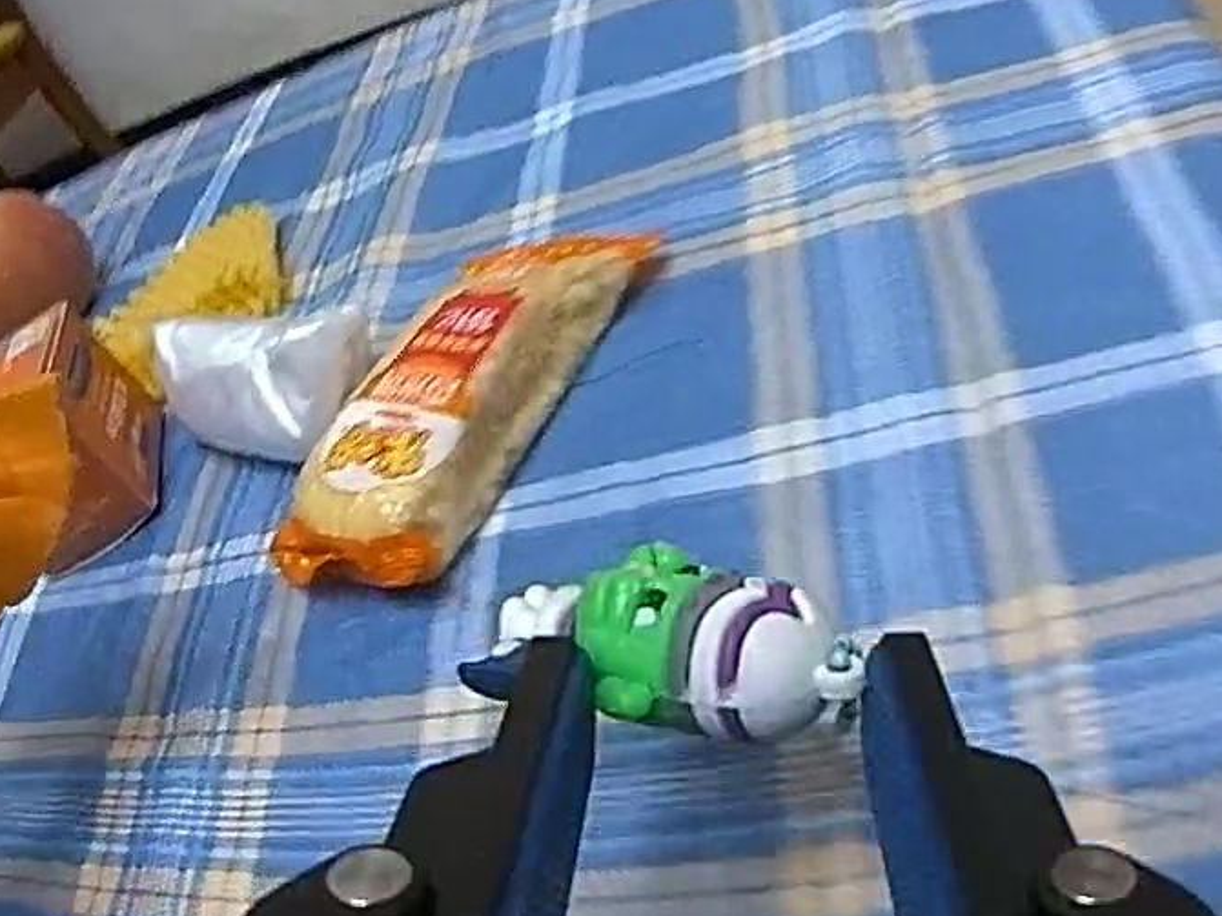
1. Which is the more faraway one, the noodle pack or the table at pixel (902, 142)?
table
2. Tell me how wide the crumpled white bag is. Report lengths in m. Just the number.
0.035
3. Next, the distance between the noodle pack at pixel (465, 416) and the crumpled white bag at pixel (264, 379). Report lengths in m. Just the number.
0.059
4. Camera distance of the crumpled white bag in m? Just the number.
0.245
